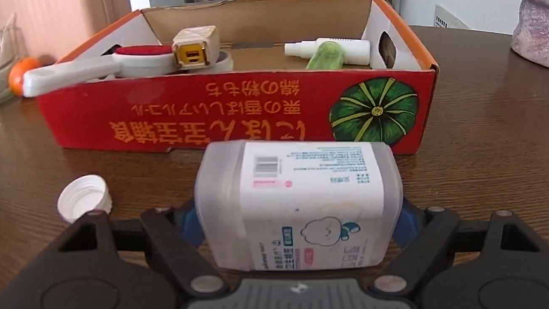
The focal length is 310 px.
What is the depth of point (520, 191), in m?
0.180
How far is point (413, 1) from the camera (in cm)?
158.3
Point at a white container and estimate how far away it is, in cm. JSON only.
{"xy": [274, 204], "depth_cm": 10.4}
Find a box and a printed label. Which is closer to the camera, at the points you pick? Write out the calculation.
Box: pixel (270, 98), depth ≈ 19.3 cm
Printed label: pixel (312, 201), depth ≈ 10.5 cm
Comparison: 10.5 < 19.3
Answer: printed label
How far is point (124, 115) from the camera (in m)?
0.206
